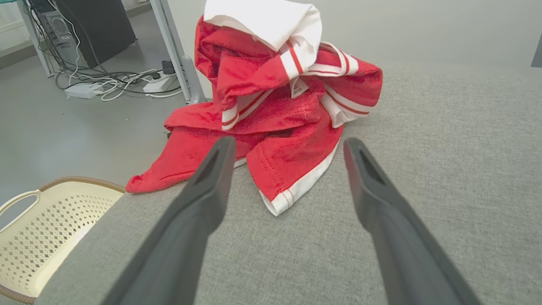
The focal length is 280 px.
the spot at pixel (242, 160) z-depth - 10.8 inches
distance camera to the spot at pixel (39, 37) - 57.4 inches
the spot at pixel (9, 35) depth - 73.7 inches
camera depth of the spot at pixel (287, 248) - 8.0 inches
3D distance between the spot at pixel (287, 248) and the spot at pixel (9, 35) - 100.6 inches
closer: the spot at pixel (404, 45) or the spot at pixel (383, 82) - the spot at pixel (383, 82)
the spot at pixel (321, 174) camera distance - 9.6 inches
